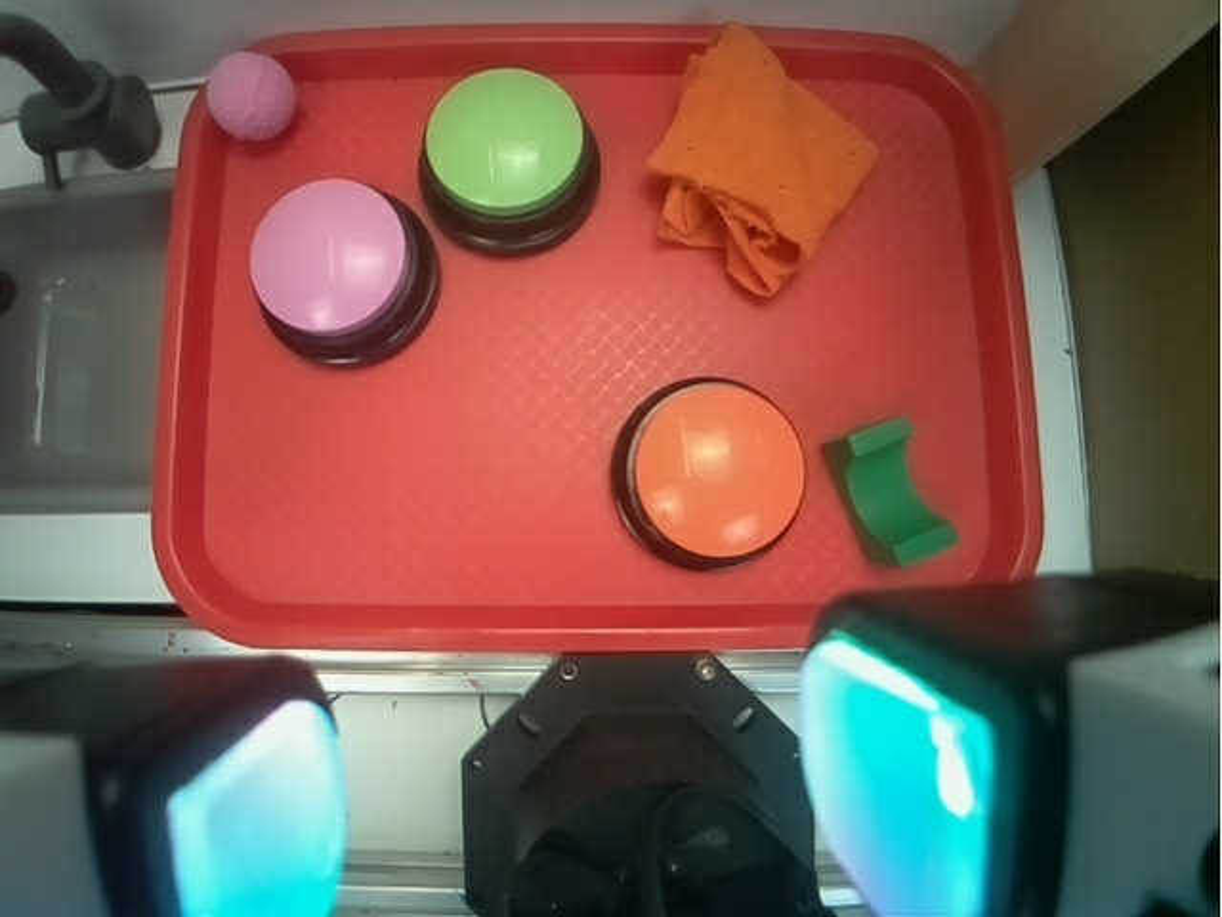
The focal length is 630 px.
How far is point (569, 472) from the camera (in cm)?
29.9
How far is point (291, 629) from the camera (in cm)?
27.8
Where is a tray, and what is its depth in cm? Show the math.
Location: (497, 593)
Opposite edges: (163, 339), (1026, 339)
Size in the image = 1026 − 163 = 863 px
Physical size ≈ 41.4 cm
Distance from the camera = focal length × physical size ÷ size in the image = 630 × 41.4 ÷ 863 = 30.2 cm
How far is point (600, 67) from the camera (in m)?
0.32
